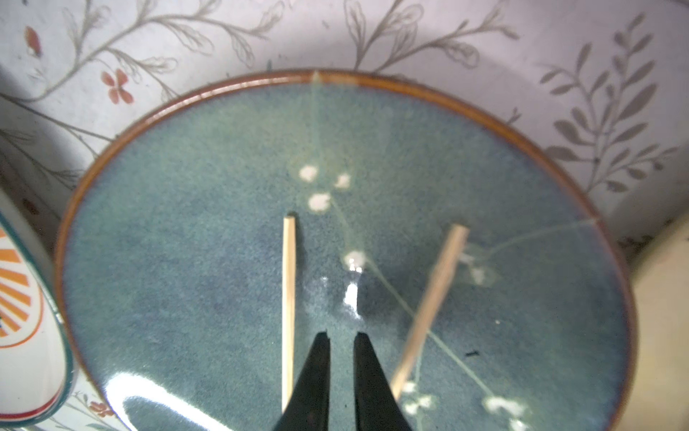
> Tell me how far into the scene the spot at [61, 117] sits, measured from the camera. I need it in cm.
9.9
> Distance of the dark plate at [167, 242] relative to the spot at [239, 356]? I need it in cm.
6.5
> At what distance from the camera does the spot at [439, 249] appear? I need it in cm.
8.7
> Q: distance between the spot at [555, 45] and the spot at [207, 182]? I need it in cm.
11.9
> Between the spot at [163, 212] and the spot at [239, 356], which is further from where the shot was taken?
spot at [239, 356]
